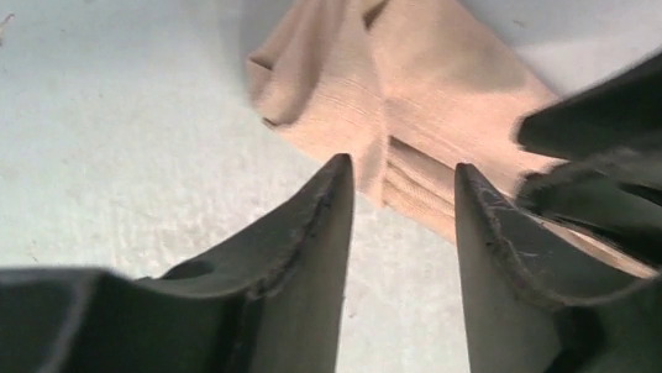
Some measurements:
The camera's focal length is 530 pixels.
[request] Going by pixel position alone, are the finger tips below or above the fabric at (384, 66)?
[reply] below
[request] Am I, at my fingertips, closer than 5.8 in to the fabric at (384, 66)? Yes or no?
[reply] yes
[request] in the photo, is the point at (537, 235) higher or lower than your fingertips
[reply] lower
